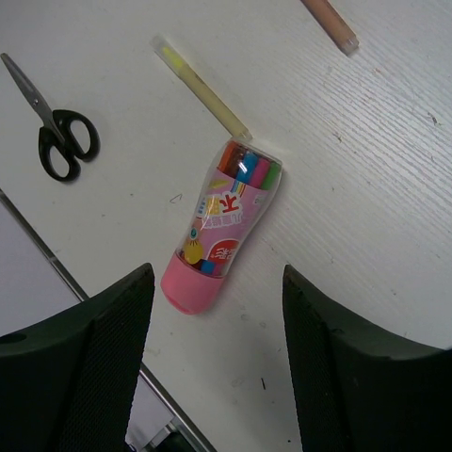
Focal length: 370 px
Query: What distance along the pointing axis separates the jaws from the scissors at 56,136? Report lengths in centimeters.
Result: 20 centimeters
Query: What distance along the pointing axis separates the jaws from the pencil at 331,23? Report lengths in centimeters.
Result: 19 centimeters
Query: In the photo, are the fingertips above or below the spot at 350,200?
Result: below
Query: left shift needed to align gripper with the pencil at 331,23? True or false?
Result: false
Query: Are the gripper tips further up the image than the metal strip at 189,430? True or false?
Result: true
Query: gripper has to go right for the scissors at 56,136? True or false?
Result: false
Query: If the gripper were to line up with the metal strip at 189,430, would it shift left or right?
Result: left
